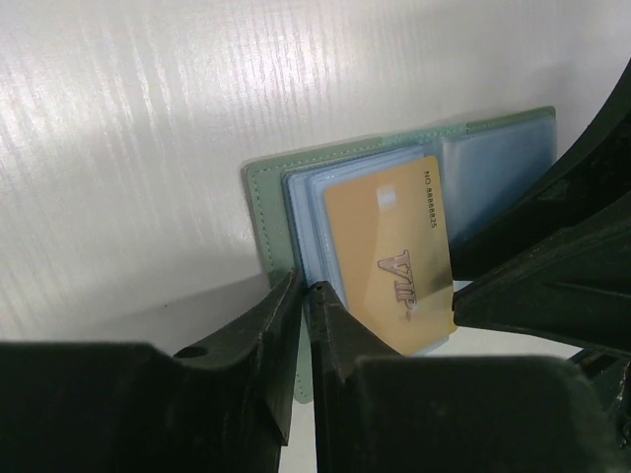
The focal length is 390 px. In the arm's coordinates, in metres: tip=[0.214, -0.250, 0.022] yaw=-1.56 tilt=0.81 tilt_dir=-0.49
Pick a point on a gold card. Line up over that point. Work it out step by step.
Gold card: pixel (386, 214)
Going straight down, the gripper lands at: (301, 289)
Gap right in the picture ≈ 0.035 m
Gap up in the picture ≈ 0.029 m
Picture right, in the arm's axes = (cos(yaw), sin(yaw)) = (cos(-1.56), sin(-1.56)) = (0.011, -1.000)
Picture up, in the arm's axes = (-sin(yaw), cos(yaw)) = (1.000, 0.011)
Move = gap right · picture right + gap up · picture up = 0.035 · (0.011, -1.000) + 0.029 · (1.000, 0.011) = (0.029, -0.035) m
New position = tip + move = (0.214, -0.250) + (0.029, -0.035) = (0.243, -0.285) m
Length of the move = √(0.029² + (-0.035)²) = 0.045 m
Lined up before the move (within 0.02 m)? 0.045 ≥ 0.02, so no
